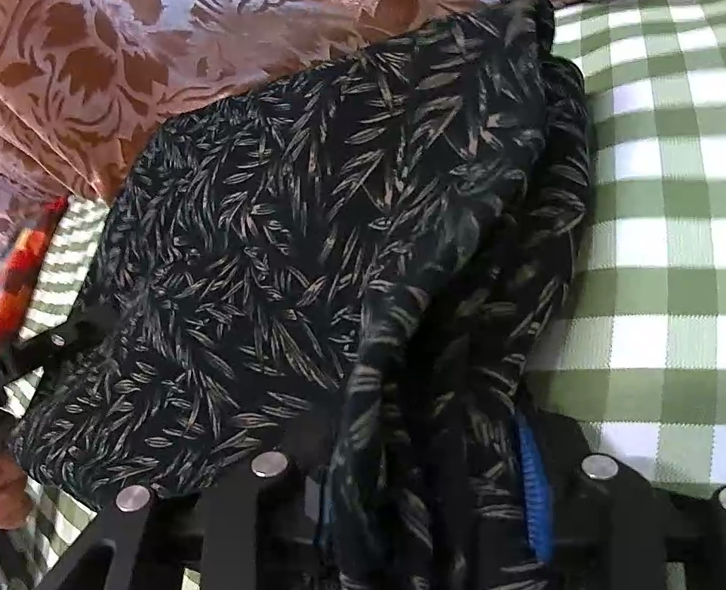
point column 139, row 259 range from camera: 0.210 meters.
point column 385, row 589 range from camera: 0.073 meters.
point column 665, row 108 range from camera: 0.123 meters.
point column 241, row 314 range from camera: 0.143 meters.
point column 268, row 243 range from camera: 0.149 meters.
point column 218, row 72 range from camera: 0.362 meters.
